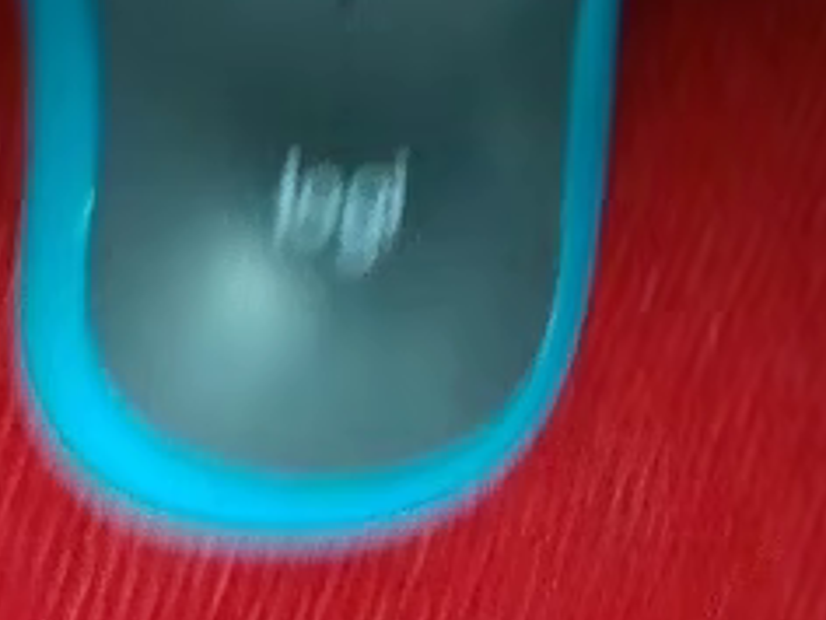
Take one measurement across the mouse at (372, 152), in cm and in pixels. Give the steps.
True size: about 5.3 cm
Endpoints: (29, 152), (607, 152)
Apparent size = 607 - 29 = 578 px
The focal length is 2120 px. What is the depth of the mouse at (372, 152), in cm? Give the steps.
Depth = focal length * true size / apparent size = 2120 * 5.3 / 578 = 19.4 cm
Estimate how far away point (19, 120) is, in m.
0.207
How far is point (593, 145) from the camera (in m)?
0.194
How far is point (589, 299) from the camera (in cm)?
21.6
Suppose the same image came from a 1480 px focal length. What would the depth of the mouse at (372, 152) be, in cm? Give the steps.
Depth = focal length * true size / apparent size = 1480 * 5.3 / 578 = 13.6 cm
